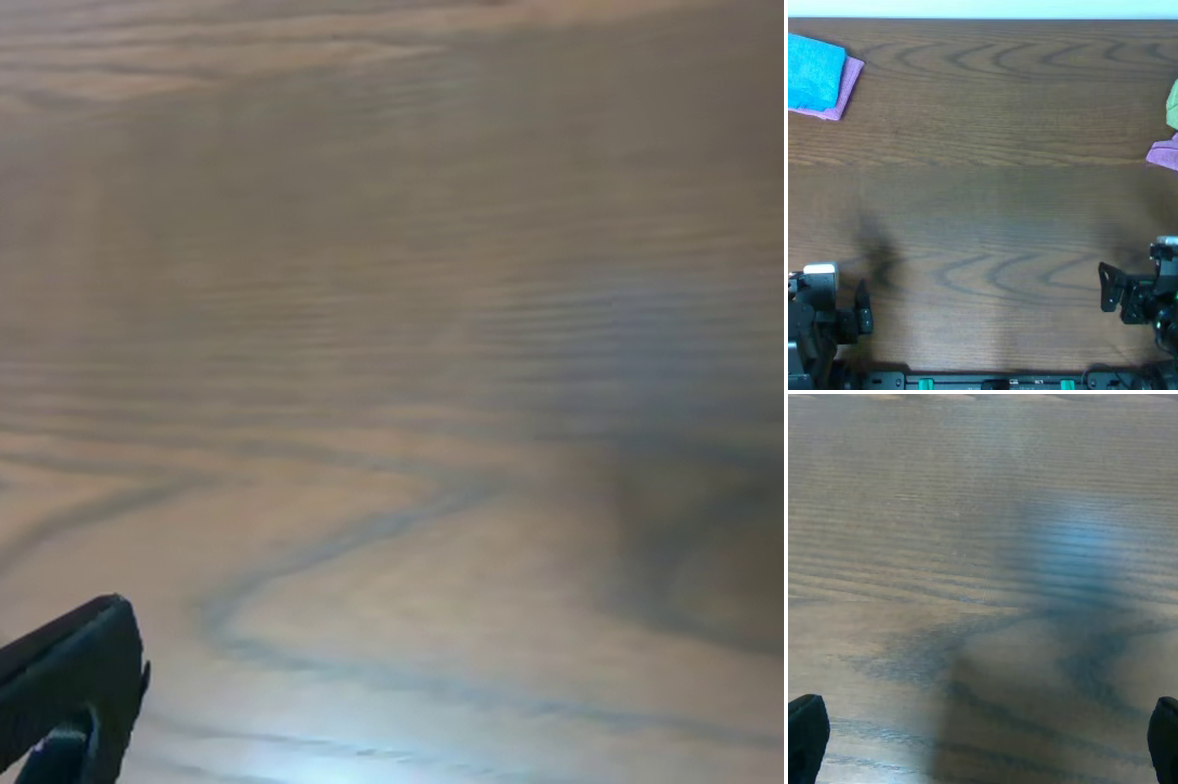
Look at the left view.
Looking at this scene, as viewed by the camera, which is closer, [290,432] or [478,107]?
[290,432]

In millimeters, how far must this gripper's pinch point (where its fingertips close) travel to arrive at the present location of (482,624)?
120

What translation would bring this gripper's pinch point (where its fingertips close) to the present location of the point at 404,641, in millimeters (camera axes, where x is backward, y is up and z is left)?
(-120, -41, 7)

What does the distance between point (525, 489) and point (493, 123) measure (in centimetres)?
14.1

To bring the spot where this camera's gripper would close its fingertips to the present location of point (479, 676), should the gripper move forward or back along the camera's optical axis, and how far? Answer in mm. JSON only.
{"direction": "forward", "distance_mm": 110}

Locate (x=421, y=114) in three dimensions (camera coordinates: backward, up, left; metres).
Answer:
(-0.277, 0.109, -0.012)

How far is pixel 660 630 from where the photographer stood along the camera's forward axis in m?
0.19

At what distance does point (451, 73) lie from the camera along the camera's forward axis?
280mm

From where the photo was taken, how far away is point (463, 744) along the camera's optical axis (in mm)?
200

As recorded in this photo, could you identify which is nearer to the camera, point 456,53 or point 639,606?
point 639,606

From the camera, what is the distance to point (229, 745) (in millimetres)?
221

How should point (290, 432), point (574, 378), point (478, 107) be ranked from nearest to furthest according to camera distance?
point (574, 378) → point (290, 432) → point (478, 107)

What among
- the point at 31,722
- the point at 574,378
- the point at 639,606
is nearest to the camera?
the point at 31,722

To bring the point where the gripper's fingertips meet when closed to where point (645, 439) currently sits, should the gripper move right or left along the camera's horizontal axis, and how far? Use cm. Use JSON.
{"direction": "right", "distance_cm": 6.7}

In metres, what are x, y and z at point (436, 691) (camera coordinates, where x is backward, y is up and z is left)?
(-0.206, -0.088, -0.013)

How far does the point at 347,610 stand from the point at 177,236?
0.17m

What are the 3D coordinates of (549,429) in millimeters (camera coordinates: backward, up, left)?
(-220, -12, -50)

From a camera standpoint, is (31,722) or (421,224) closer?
(31,722)

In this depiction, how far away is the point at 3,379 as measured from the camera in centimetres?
29.9

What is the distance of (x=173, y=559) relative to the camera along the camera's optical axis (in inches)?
9.77

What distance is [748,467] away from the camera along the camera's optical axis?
0.20 metres

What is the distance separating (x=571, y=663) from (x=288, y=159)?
21.6 cm

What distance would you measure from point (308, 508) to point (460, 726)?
8.3 cm

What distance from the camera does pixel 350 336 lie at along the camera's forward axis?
0.835ft

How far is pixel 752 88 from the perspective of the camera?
23.5 cm

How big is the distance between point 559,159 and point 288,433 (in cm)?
13.8

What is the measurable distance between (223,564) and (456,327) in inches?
4.37
